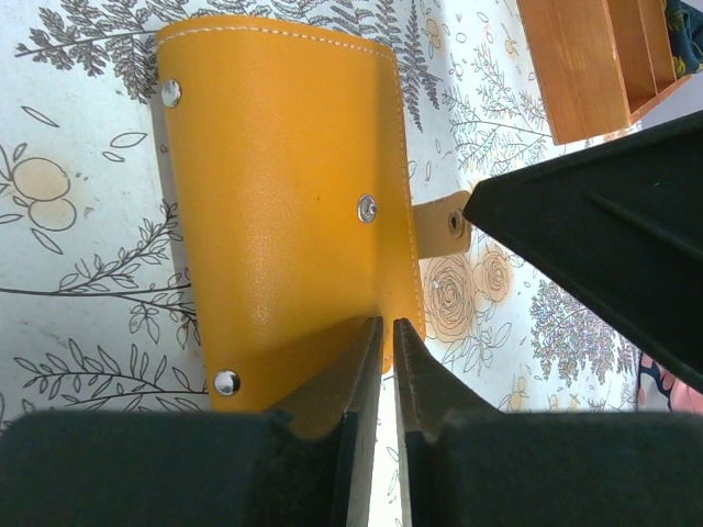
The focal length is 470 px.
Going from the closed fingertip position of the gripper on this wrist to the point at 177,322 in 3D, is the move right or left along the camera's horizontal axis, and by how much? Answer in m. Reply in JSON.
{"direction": "left", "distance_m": 0.056}

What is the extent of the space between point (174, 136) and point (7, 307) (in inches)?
2.07

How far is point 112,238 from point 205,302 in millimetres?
26

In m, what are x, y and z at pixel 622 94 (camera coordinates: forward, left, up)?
(0.264, -0.160, 0.100)

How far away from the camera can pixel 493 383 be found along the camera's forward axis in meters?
0.226

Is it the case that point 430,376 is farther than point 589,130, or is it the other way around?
point 589,130

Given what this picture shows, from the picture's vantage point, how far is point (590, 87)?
0.274 metres

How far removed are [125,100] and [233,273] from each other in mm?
51

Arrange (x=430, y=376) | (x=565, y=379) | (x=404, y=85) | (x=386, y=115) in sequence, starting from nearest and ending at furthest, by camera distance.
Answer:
(x=430, y=376) → (x=386, y=115) → (x=404, y=85) → (x=565, y=379)

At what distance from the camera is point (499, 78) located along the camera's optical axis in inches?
10.20

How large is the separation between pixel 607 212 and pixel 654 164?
1.5cm

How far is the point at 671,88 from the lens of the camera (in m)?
0.355

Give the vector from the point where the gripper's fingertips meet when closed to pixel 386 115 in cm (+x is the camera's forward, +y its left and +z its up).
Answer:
(0.2, 0.0, 6.7)

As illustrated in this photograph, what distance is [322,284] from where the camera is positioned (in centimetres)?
13.4

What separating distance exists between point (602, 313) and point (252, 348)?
91mm

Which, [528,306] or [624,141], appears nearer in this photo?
[624,141]

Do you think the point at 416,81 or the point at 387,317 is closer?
the point at 387,317

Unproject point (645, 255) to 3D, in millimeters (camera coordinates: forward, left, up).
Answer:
(111, -73, 2)

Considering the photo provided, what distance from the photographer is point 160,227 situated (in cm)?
12.5

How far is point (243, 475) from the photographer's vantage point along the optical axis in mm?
32

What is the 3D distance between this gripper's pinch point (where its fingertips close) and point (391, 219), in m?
0.035

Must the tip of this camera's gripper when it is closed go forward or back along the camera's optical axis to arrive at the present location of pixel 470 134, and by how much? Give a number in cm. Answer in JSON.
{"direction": "forward", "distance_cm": 8.4}

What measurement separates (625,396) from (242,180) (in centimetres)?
36.6

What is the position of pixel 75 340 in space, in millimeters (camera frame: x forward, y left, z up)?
(110, 61, -17)

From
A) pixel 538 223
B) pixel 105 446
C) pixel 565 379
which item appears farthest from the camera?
pixel 565 379

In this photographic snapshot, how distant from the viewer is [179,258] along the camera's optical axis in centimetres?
12.8

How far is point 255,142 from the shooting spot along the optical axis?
0.121 m
